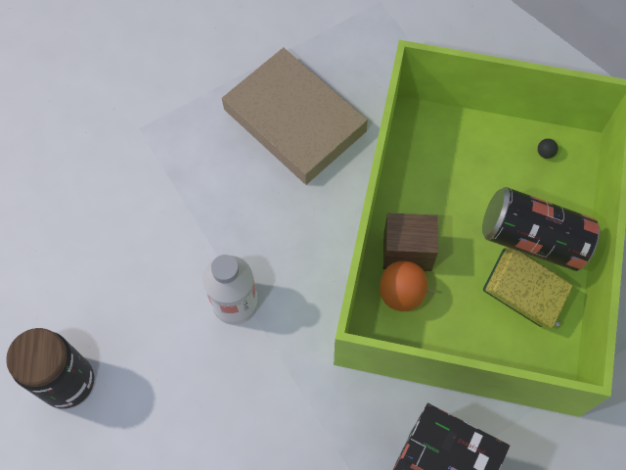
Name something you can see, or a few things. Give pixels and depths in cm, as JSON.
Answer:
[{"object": "sponge", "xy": [527, 288], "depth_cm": 101.7}, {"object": "ball", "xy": [548, 148], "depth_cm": 112.4}]

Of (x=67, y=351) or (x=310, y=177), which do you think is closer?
(x=67, y=351)

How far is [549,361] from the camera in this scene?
104.1cm

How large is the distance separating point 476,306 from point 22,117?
67.0 cm

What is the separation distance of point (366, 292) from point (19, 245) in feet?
1.494

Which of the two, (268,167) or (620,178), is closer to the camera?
(620,178)

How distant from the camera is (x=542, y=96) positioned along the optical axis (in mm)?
1113

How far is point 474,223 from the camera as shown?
1.111 meters

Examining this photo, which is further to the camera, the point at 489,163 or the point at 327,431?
the point at 489,163

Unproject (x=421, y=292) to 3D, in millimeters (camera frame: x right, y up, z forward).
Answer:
(130, -69, 1024)

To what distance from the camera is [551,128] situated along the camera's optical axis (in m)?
1.164

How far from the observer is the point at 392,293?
3.351 feet

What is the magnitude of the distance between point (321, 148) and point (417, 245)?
0.638 feet

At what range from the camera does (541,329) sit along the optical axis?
3.466ft

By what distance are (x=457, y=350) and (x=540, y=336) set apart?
0.105 m

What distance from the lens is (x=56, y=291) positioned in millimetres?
1085

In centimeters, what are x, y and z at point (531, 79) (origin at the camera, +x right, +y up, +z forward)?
(27.8, 19.7, 108.5)

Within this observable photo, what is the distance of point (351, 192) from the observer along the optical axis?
1.134 m
